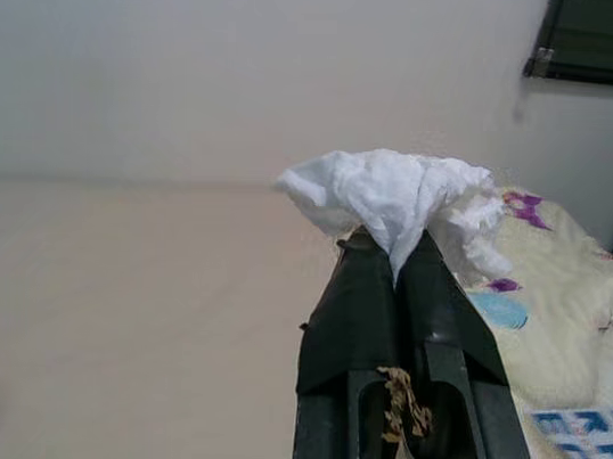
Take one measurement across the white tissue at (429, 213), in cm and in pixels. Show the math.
Actual size ≈ 5.2 cm
Edge pixels: (306, 216), (502, 212)
Size in pixels = sqrt((502 - 306)^2 + (216 - 212)^2) = 196 px
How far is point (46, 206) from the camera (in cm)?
83.9
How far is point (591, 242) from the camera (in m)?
1.016
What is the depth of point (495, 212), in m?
0.120
